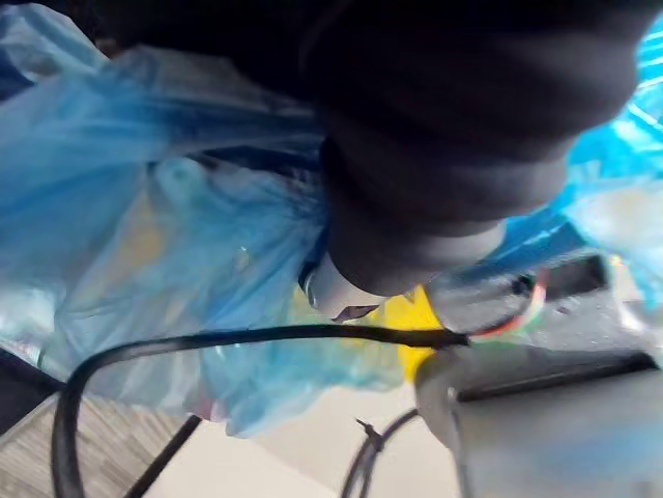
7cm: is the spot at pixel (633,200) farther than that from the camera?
yes

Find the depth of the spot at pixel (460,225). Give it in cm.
6.5cm

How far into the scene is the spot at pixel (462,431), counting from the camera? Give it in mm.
151mm

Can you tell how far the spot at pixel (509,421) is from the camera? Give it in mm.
145mm

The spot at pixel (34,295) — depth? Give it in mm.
124mm

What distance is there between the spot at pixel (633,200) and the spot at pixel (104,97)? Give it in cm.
21.8cm

